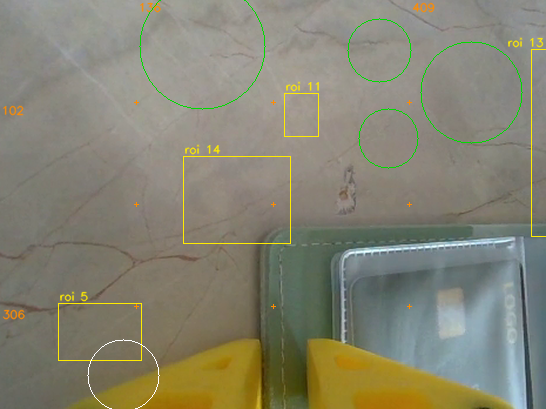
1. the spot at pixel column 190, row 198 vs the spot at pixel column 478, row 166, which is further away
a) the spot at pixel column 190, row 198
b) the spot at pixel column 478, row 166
b) the spot at pixel column 478, row 166
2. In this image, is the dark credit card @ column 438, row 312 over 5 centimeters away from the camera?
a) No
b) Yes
b) Yes
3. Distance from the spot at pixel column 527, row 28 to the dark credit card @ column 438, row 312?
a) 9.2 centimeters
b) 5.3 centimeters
a) 9.2 centimeters
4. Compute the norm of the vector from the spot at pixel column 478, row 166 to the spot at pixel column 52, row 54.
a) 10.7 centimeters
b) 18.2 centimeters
a) 10.7 centimeters
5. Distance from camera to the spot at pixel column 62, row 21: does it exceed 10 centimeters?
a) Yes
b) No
b) No
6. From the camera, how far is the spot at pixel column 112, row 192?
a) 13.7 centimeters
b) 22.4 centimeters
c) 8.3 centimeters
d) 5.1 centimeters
c) 8.3 centimeters
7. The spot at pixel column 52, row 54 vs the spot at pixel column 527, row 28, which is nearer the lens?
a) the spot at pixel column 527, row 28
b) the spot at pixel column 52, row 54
b) the spot at pixel column 52, row 54
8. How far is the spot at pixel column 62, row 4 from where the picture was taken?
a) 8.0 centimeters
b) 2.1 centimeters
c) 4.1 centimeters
a) 8.0 centimeters
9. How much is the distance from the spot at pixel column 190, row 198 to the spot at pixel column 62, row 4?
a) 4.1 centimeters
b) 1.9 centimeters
a) 4.1 centimeters
